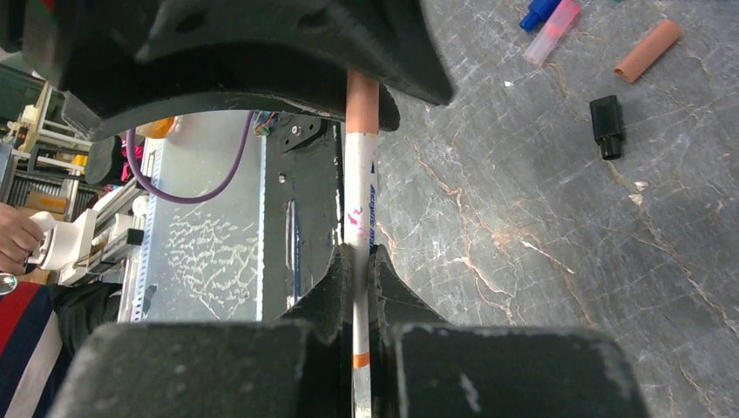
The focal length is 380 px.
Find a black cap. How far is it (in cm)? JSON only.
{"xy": [609, 137], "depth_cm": 19.7}
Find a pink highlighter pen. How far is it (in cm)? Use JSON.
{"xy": [555, 21], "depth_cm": 23.2}
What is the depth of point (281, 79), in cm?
13.2
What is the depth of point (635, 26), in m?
0.209
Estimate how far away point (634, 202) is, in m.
0.191
